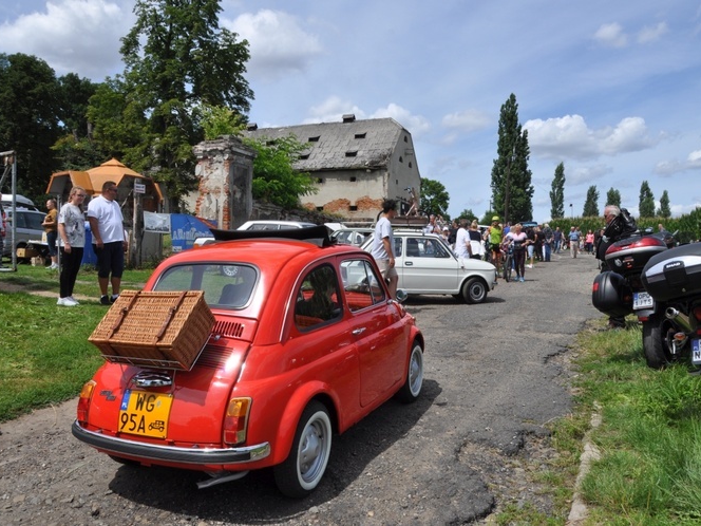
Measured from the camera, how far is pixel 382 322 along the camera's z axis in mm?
4838

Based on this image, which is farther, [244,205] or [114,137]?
[114,137]

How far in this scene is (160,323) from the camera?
3285 millimetres

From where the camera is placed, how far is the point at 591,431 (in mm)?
4530

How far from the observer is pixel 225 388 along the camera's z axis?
10.6ft

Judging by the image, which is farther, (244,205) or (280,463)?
(244,205)

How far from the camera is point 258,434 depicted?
10.3 feet

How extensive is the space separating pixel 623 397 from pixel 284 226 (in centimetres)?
965

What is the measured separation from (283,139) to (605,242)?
2911cm

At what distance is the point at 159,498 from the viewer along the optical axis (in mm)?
3563

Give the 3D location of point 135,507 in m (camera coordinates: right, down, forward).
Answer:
(-1.32, 1.50, 3.44)

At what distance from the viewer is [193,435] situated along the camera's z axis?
3162 millimetres

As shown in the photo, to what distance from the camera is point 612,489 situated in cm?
334

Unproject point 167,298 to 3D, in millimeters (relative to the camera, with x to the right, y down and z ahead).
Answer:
(-1130, 218, 3446)

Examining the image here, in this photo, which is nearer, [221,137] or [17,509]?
[17,509]

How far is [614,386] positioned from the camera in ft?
18.4

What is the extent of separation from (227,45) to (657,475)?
32.4 meters

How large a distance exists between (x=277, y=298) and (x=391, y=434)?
177cm

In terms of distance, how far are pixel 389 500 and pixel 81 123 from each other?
183ft

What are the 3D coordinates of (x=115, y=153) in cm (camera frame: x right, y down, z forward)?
(-1438, -669, 3427)

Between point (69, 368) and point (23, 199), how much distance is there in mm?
24225

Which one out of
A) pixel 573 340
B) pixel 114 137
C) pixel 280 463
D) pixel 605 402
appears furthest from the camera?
pixel 114 137

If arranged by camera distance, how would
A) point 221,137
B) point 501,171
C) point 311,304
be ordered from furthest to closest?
point 501,171, point 221,137, point 311,304
